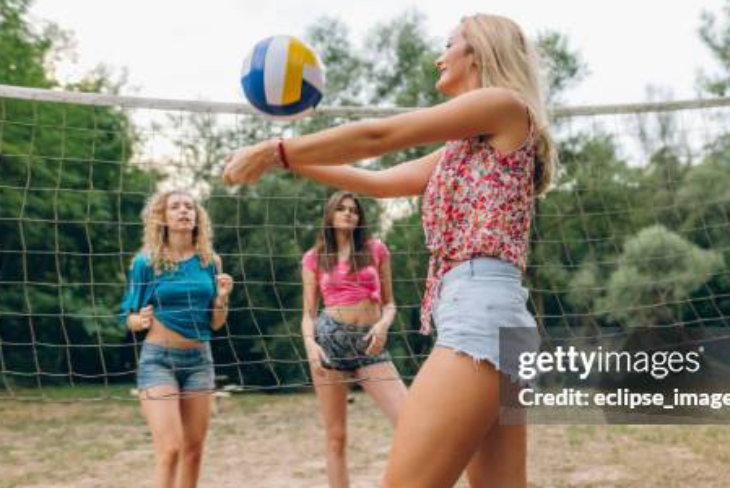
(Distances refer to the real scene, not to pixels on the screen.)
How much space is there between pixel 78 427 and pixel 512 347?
286 inches

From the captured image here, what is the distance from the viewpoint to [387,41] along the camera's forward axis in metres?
18.6

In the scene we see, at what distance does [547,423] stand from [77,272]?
6.33 metres

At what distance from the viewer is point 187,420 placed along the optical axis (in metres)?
3.32

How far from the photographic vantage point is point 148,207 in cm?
352

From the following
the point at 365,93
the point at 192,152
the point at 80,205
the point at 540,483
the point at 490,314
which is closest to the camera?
the point at 490,314

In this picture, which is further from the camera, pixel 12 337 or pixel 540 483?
pixel 12 337

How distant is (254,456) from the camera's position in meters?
6.08

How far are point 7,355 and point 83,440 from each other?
3.36 m

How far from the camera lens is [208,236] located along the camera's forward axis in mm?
3534

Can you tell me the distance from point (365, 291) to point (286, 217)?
23.4 ft

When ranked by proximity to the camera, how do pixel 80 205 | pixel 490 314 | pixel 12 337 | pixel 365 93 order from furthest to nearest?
1. pixel 365 93
2. pixel 12 337
3. pixel 80 205
4. pixel 490 314

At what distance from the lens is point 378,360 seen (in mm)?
3491

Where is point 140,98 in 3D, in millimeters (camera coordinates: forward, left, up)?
(3467, 1008, 655)

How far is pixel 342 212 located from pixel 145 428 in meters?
5.07

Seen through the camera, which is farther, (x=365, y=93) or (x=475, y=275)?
(x=365, y=93)

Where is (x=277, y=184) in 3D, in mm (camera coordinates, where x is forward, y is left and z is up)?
(10414, 1199, 813)

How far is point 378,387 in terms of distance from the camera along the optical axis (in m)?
3.43

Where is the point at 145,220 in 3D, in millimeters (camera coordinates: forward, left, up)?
(3504, 1002, 107)

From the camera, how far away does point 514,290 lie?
164cm

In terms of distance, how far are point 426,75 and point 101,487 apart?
12409 millimetres

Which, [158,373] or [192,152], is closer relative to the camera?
[158,373]

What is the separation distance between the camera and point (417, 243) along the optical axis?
781cm
